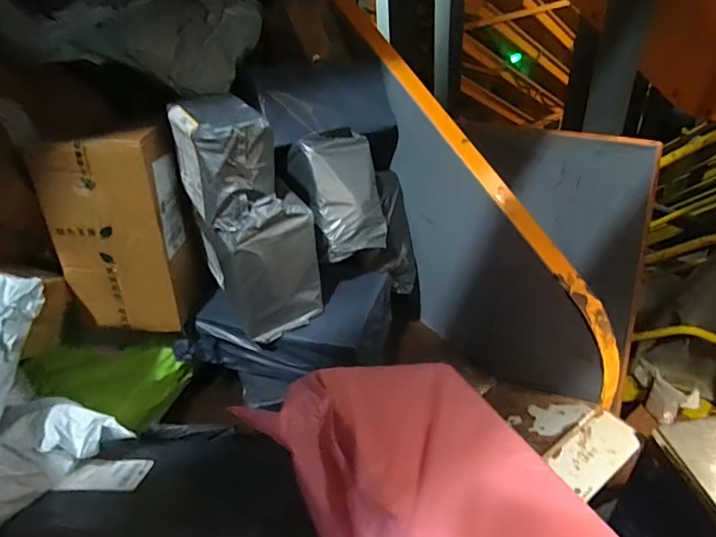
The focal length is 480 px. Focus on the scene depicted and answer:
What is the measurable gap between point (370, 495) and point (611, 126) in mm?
1266

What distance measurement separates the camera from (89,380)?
740 millimetres

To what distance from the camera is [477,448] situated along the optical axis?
0.430 meters

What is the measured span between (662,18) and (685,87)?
324 mm

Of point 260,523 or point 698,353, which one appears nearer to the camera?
point 260,523

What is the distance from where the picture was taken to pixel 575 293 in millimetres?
639

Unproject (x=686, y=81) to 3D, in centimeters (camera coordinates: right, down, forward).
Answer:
(140.4, -80.2, 203.8)

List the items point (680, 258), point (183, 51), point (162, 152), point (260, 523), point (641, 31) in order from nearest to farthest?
point (260, 523) < point (162, 152) < point (183, 51) < point (641, 31) < point (680, 258)

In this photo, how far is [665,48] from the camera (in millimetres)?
2134

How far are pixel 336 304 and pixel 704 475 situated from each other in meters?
0.492

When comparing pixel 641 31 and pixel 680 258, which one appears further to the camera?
pixel 680 258

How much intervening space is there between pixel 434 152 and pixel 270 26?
337mm

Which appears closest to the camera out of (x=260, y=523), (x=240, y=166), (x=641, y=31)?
(x=260, y=523)

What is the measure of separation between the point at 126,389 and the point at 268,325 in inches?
10.74

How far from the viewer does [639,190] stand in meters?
1.235

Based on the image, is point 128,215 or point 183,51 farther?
point 183,51

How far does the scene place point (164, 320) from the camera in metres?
0.666

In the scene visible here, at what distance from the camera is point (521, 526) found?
35.6cm

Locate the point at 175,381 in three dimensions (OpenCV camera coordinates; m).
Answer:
(-0.299, 0.185, 0.780)

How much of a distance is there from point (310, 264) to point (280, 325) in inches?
3.88

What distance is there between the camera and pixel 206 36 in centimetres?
71.2

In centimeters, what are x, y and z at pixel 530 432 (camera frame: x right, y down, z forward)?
(24.2, 22.9, 66.7)

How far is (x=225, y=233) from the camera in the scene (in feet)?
1.892
